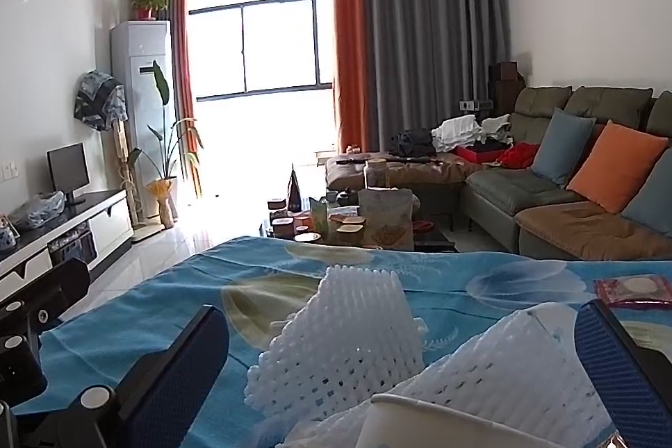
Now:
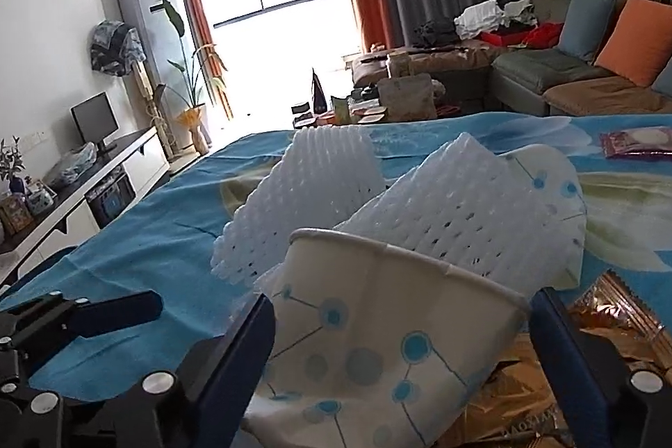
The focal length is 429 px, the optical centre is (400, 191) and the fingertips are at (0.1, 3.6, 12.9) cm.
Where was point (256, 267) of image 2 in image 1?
[290, 400]
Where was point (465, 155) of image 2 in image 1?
[523, 333]
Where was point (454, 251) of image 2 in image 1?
[517, 414]
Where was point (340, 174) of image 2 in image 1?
[375, 317]
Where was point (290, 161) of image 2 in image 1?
[325, 297]
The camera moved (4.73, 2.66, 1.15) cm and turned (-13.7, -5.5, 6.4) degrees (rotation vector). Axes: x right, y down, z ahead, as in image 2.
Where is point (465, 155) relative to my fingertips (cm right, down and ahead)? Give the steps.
In image 1: (523, 333)
Lens distortion: small
Without the rotation = (523, 333) rotated by (13.7, 5.5, -6.4) degrees = (572, 212)
Parallax in x = 572 - 465 = 107 px
Pixels from centre = 572 - 400 = 172 px
Depth = (focal length × move right - pixels from centre × move ahead) / parallax = (429 × 4.73 - 172 × 1.15) / 107 = (2029.17 - 197.8) / 107 = 1831.37 / 107 = 17.1 cm
Right of the camera = (x - centre x) × depth / focal length = (465 - 400) × 17.1 / 429 = 2.6 cm
Down from the camera = (y - centre y) × depth / focal length = (155 - 191) × 17.1 / 429 = -1.4 cm
Offset = (right, down, depth) - fingertips = (2.6, -1.4, 17.1) - (0.1, 3.6, 12.9) = (2.5, -5.0, 4.2) cm
If I closed now, would that point be between the fingertips? no
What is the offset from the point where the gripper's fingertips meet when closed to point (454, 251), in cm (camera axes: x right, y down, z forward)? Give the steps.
In image 1: (517, 414)
Lens distortion: too large to triangulate
Estimated depth ≈ 15.1 cm
Right of the camera = (x - centre x) × depth / focal length = (454 - 400) × 15.1 / 429 = 1.9 cm
Down from the camera = (y - centre y) × depth / focal length = (251 - 191) × 15.1 / 429 = 2.1 cm
Offset = (right, down, depth) - fingertips = (1.9, 2.1, 15.1) - (0.1, 3.6, 12.9) = (1.8, -1.5, 2.2) cm
If I closed now, would that point be between the fingertips? no
